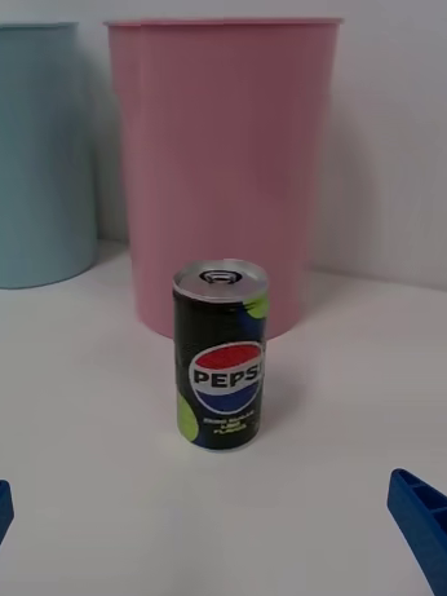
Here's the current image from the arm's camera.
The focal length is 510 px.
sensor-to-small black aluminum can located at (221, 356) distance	266 mm
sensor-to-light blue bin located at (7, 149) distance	435 mm
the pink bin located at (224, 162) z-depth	343 mm
